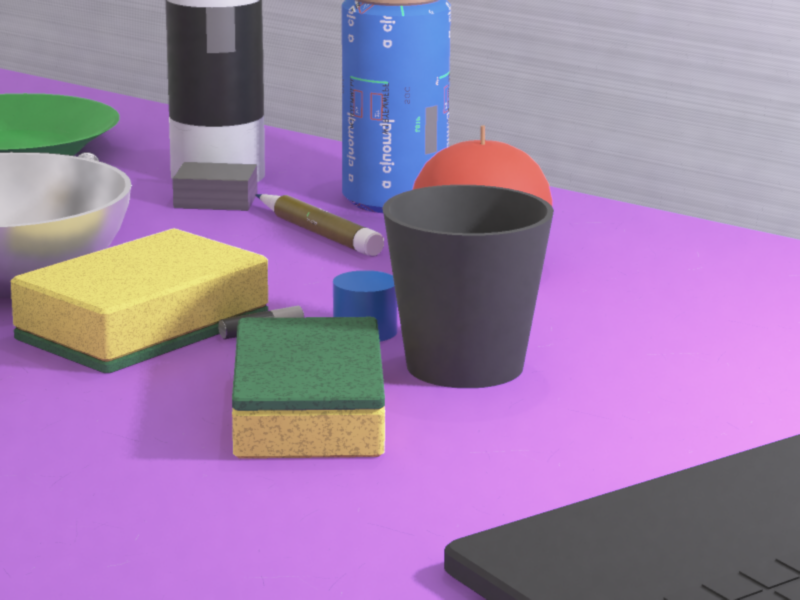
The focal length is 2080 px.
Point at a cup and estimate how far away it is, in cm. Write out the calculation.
Location: (466, 279)
Edge pixels: (395, 286), (538, 286)
Apparent size = 538 - 395 = 143 px
True size: about 6.8 cm
Depth = focal length * true size / apparent size = 2080 * 6.8 / 143 = 98.9 cm
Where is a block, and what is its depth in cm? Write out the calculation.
Location: (215, 186)
Edge pixels: (173, 184), (256, 187)
Apparent size = sqrt((256 - 173)^2 + (187 - 184)^2) = 83 px
True size: about 5.0 cm
Depth = focal length * true size / apparent size = 2080 * 5.0 / 83 = 125.3 cm
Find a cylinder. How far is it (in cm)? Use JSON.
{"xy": [367, 299], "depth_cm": 104.2}
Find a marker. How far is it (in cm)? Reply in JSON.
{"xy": [325, 224], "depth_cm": 120.0}
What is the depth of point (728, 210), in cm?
151.6
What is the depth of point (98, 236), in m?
1.095
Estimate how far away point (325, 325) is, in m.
0.991
